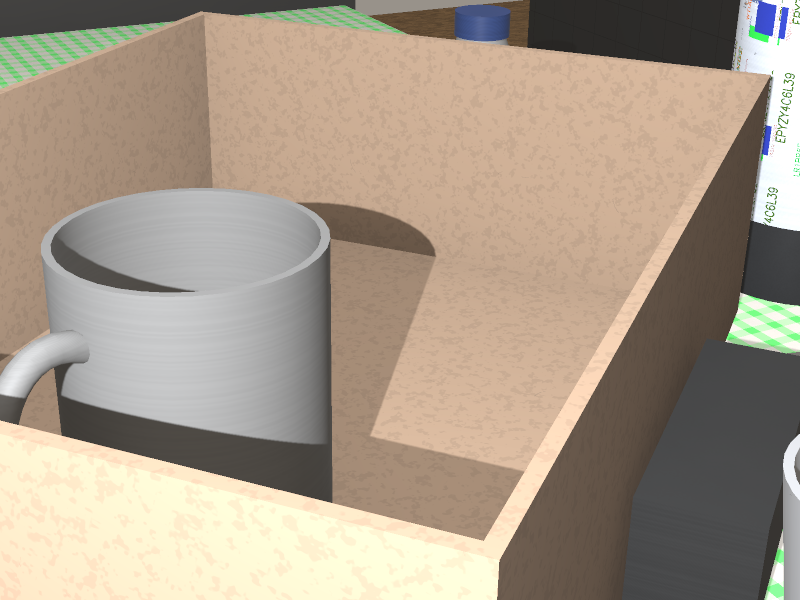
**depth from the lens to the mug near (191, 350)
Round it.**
roughly 38 centimetres

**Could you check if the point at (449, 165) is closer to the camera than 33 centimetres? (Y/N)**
N

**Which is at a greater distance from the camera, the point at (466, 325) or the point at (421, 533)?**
the point at (466, 325)

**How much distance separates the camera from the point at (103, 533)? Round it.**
roughly 29 centimetres

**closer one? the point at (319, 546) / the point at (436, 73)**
the point at (319, 546)

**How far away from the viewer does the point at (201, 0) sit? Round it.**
roughly 120 centimetres

